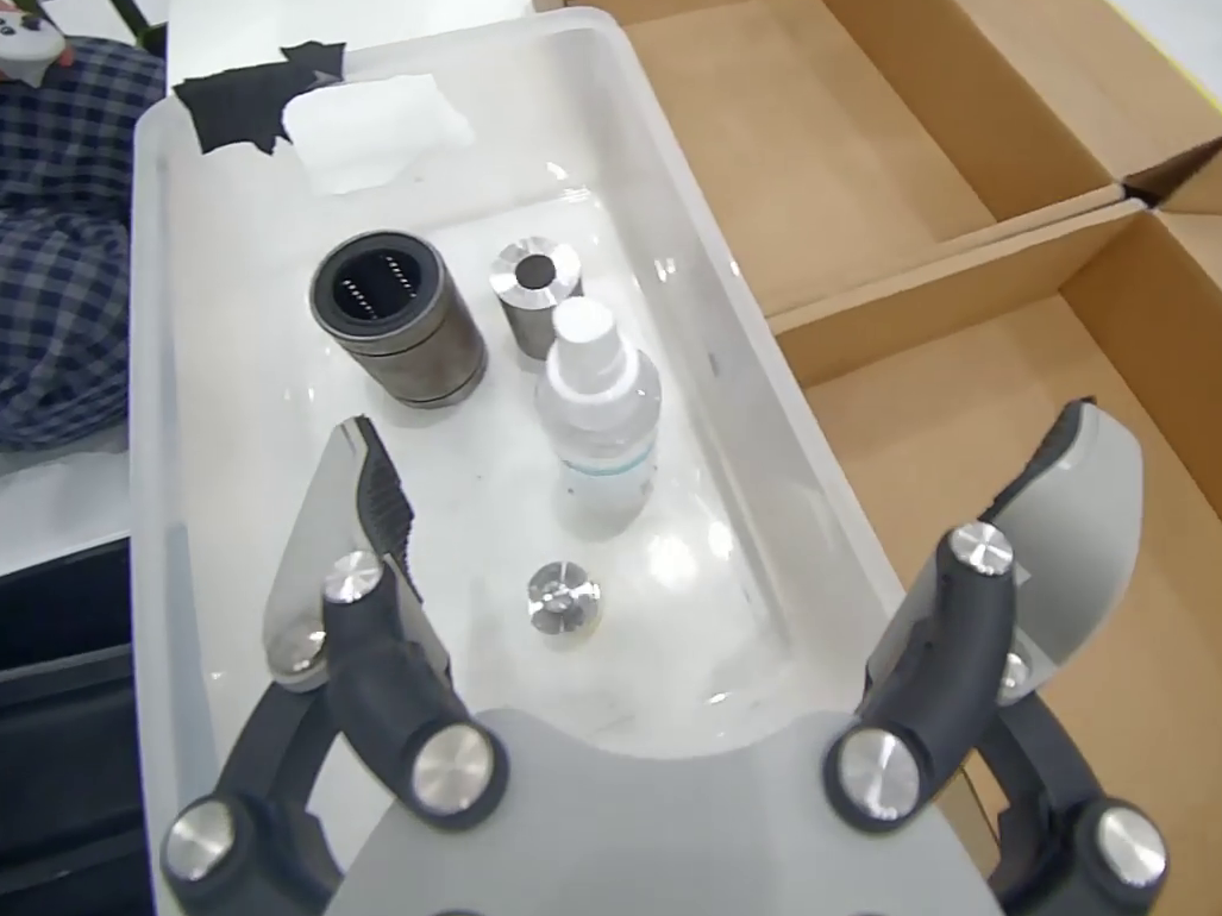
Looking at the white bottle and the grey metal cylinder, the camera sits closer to the white bottle.
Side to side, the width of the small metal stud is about 2.4 cm.
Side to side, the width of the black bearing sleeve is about 4.9 cm.
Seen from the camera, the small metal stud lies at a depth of 19.6 cm.
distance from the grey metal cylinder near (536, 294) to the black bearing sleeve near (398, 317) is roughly 5.3 cm
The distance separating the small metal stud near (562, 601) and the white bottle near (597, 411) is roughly 7.2 cm.
